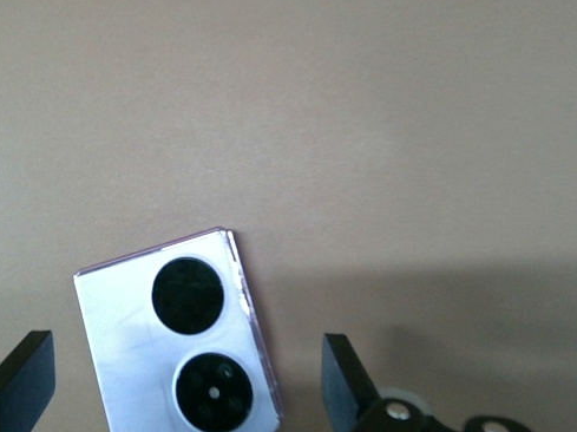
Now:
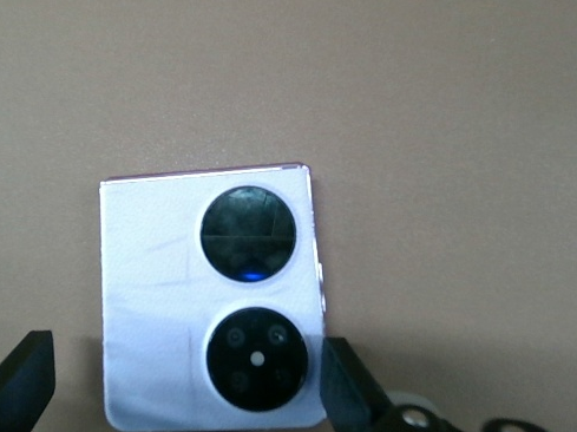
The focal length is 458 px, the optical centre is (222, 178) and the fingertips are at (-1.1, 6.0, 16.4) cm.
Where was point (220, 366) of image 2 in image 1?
[188, 402]
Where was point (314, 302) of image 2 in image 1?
[248, 341]
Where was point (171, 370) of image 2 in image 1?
[154, 412]
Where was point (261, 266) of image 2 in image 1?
[203, 319]
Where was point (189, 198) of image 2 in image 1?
[140, 276]
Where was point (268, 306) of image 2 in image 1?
[214, 350]
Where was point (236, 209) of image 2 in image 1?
[175, 277]
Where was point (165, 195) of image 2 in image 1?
[122, 276]
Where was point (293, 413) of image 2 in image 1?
[250, 430]
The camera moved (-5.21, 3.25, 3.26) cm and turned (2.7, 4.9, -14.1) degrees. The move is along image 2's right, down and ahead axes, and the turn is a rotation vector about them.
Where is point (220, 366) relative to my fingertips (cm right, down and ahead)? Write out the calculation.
Match in image 1: (188, 402)
Lens distortion: small
Without the rotation = (188, 402) rotated by (-2.7, -4.9, 14.1) degrees = (89, 412)
Parallax in x = 89 - 220 = -131 px
Pixels from centre = 89 - 222 = -133 px
Depth = (focal length * move right - pixels from centre * move ahead) / parallax = (458 * (-5.21) - (-133) * 3.26) / (-131) = (-2386.18 - (-433.58)) / (-131) = -1952.6 / (-131) = 14.9 cm
Right of the camera = (x - centre x) * depth / focal length = (220 - 222) * 14.9 / 458 = -0.1 cm
Down from the camera = (y - centre y) * depth / focal length = (366 - 178) * 14.9 / 458 = 6.1 cm
From the fingertips = (right, down, depth) - fingertips = (-0.1, 6.1, 14.9) - (-1.1, 6.0, 16.4) = (1.0, 0.1, -1.5) cm
Would the fingertips close on that exact spot? yes
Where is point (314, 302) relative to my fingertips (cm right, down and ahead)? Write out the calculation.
Match in image 1: (248, 341)
Lens distortion: small
Without the rotation = (248, 341) rotated by (-2.7, -4.9, 14.1) degrees = (165, 363)
Parallax in x = 165 - 314 = -149 px
Pixels from centre = 165 - 222 = -57 px
Depth = (focal length * move right - pixels from centre * move ahead) / parallax = (458 * (-5.21) - (-57) * 3.26) / (-149) = (-2386.18 - (-185.82)) / (-149) = -2200.36 / (-149) = 14.8 cm
Right of the camera = (x - centre x) * depth / focal length = (314 - 222) * 14.8 / 458 = 3.0 cm
Down from the camera = (y - centre y) * depth / focal length = (302 - 178) * 14.8 / 458 = 4.0 cm
From the fingertips = (right, down, depth) - fingertips = (3.0, 4.0, 14.8) - (-1.1, 6.0, 16.4) = (4.1, -2.0, -1.6) cm
Would the fingertips close on that exact spot? no
